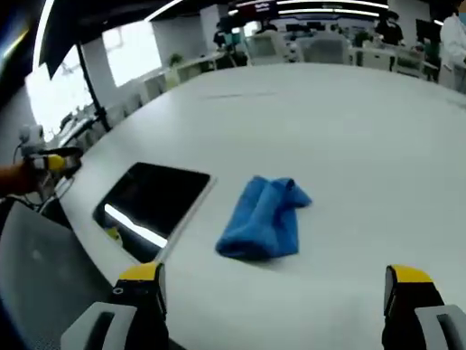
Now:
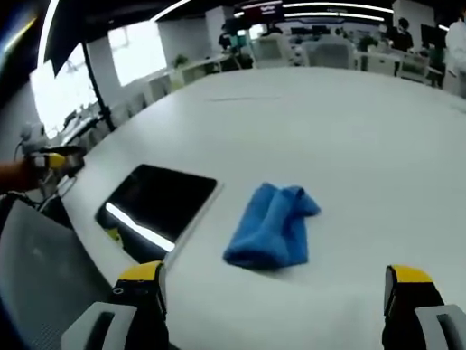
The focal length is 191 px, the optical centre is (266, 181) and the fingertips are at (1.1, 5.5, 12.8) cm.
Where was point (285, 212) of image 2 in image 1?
[275, 204]
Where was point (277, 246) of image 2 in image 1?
[268, 236]
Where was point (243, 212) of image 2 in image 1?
[235, 205]
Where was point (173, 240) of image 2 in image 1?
[166, 236]
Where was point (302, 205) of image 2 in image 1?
[293, 196]
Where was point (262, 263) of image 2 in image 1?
[253, 254]
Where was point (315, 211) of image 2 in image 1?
[306, 202]
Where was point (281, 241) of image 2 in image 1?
[271, 232]
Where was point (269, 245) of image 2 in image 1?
[260, 235]
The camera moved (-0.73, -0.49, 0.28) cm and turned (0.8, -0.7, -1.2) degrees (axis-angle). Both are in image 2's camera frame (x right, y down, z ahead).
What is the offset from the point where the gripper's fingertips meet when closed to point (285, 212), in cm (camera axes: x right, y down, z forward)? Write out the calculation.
Same point in image 1: (275, 204)
Lens distortion: small
Corrected for the turn = (275, 204) rotated by (-0.8, 0.7, 1.2) degrees = (277, 207)
Parallax in x = 277 - 285 = -8 px, too small to triangulate
Depth ≈ 18.2 cm
Right of the camera = (x - centre x) * depth / focal length = (285 - 266) * 18.2 / 191 = 1.8 cm
Down from the camera = (y - centre y) * depth / focal length = (212 - 181) * 18.2 / 191 = 3.0 cm
Offset = (right, down, depth) - fingertips = (1.8, 3.0, 18.2) - (1.1, 5.5, 12.8) = (0.7, -2.5, 5.4) cm
Between the fingers? no
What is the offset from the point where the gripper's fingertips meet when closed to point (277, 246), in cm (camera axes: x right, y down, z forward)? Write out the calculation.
Same point in image 1: (268, 236)
Lens distortion: small
Corrected for the turn = (268, 236) rotated by (-0.8, 0.7, 1.2) degrees = (269, 239)
Parallax in x = 269 - 277 = -8 px, too small to triangulate
Depth ≈ 15.6 cm
Right of the camera ≈ 0.9 cm
Down from the camera ≈ 5.5 cm
Offset = (right, down, depth) - fingertips = (0.9, 5.5, 15.6) - (1.1, 5.5, 12.8) = (-0.2, 0.0, 2.8) cm
Between the fingers? no
